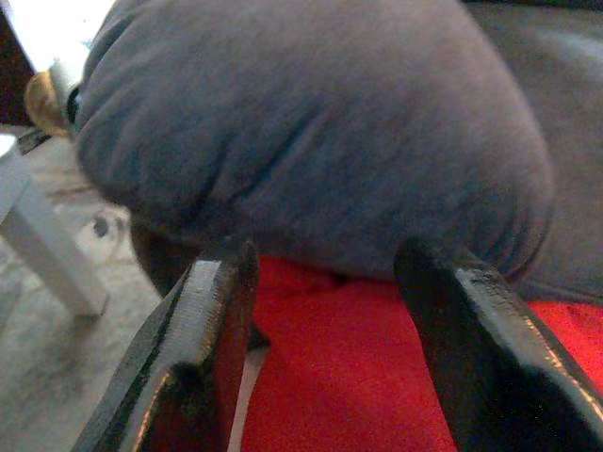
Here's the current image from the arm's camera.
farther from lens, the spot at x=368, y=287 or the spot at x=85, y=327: spot at x=85, y=327
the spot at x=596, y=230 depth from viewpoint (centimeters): 28.8
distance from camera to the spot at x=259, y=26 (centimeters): 13.9
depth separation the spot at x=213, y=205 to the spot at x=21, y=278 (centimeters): 55.1
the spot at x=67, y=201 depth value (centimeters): 81.8
